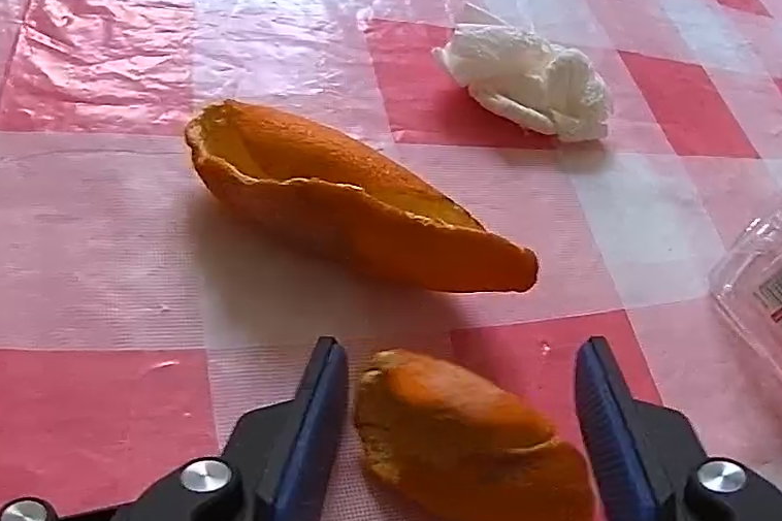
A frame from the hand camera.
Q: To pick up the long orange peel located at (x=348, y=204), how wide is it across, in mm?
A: The long orange peel located at (x=348, y=204): about 26 mm.
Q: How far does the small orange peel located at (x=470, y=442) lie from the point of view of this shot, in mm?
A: That's 104 mm.
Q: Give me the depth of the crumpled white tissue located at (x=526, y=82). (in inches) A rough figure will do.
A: That's 8 in.
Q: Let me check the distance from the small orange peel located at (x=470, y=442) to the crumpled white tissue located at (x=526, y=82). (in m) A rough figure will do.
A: About 0.12 m, straight-line.
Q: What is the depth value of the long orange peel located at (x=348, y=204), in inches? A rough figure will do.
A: 5 in from the camera.
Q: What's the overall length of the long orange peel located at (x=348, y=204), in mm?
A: close to 85 mm
